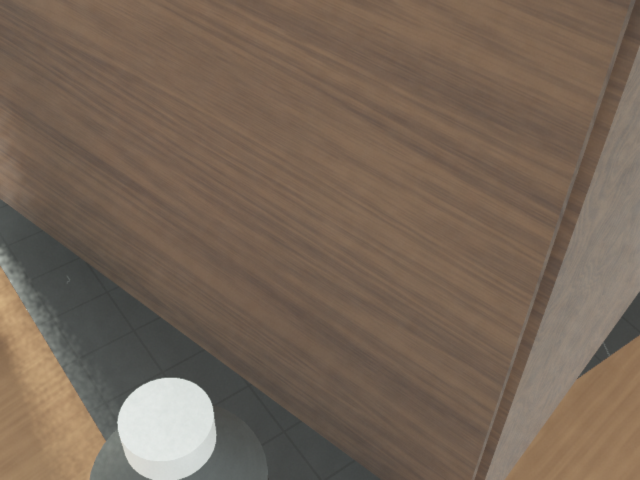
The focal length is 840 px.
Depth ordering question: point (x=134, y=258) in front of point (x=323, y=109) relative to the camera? no
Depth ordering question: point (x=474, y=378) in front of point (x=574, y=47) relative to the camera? no
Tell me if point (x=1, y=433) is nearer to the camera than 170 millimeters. no
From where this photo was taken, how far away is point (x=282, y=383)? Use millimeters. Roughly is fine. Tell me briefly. That's 406 millimeters.
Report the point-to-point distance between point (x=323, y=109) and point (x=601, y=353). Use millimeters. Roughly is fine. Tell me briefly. About 256 millimeters apart.
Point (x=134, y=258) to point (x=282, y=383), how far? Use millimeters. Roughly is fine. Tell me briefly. It's about 102 millimeters.
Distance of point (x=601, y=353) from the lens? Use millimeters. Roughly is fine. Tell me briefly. Its depth is about 449 millimeters.
